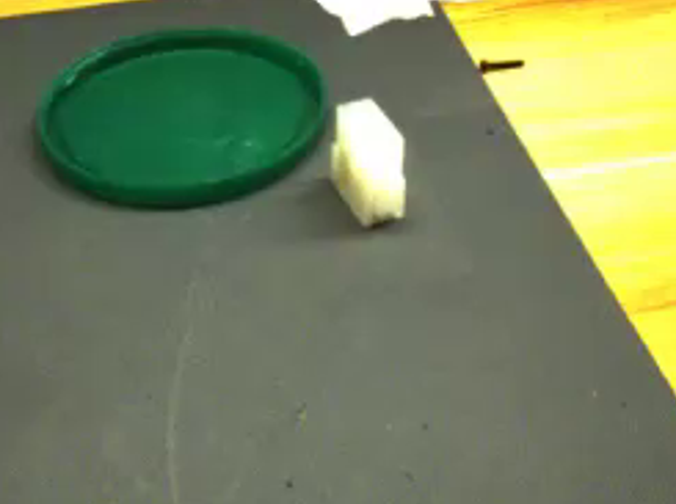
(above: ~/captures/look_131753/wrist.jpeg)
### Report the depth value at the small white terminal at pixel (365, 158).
Roughly 38.0 cm

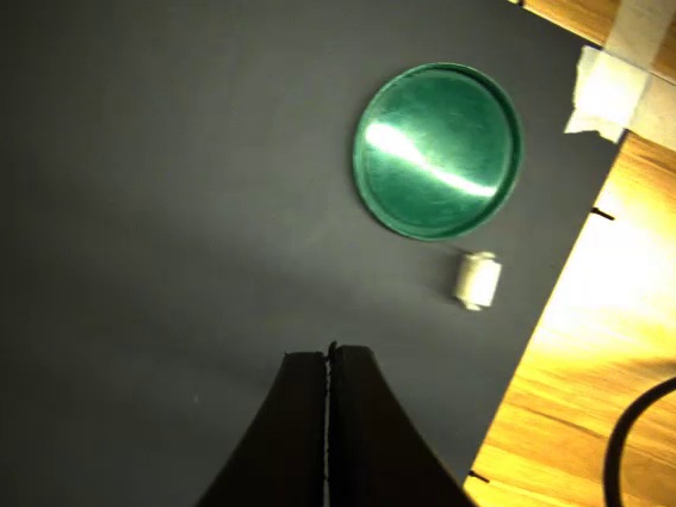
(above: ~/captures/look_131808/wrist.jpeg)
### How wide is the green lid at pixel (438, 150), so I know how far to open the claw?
Roughly 7.6 cm

